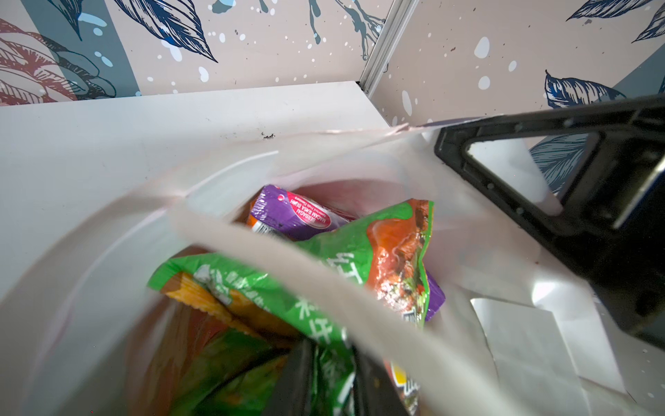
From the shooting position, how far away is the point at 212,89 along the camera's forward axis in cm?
50.1

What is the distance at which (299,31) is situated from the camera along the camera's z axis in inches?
20.18

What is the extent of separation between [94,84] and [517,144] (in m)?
0.581

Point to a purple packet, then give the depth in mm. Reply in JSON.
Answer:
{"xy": [287, 212], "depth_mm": 137}

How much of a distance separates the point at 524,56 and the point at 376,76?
0.368m

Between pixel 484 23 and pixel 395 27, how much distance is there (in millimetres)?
221

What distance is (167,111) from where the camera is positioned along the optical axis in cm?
42.7

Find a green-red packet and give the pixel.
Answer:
[389,244]

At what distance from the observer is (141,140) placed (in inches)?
15.06

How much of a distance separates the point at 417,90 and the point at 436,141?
572 millimetres

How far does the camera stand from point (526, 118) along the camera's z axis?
0.099 m

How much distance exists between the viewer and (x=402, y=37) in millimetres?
603

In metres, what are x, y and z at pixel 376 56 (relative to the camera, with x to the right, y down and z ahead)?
(0.128, -0.386, 0.662)

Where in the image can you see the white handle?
[244,241]

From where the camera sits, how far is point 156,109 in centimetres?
42.0

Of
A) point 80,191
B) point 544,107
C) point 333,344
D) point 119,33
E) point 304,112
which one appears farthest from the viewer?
point 304,112

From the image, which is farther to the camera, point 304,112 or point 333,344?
point 304,112

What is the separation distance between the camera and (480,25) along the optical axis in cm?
46.0

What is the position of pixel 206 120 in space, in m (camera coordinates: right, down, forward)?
(-0.238, -0.146, 0.446)

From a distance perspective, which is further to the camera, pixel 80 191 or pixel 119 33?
pixel 119 33
